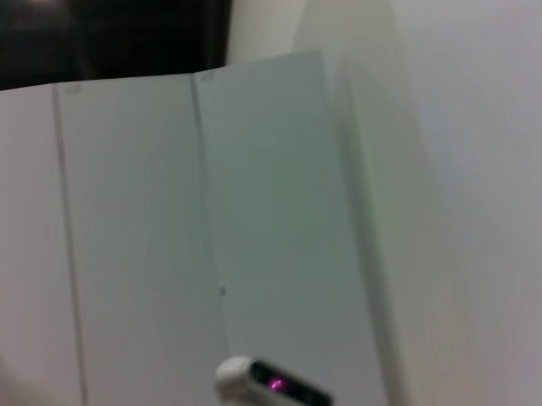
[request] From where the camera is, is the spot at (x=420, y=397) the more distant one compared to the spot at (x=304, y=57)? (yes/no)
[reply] No.
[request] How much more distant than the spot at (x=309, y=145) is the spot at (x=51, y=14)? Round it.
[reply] 2.6m.
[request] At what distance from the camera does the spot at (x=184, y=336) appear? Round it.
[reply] 1.4m.
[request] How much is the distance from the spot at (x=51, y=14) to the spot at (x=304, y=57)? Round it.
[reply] 3.2m.
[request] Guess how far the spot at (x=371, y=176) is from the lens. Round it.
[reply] 1.3m.
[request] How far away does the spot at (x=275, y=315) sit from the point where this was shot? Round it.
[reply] 1.4m.
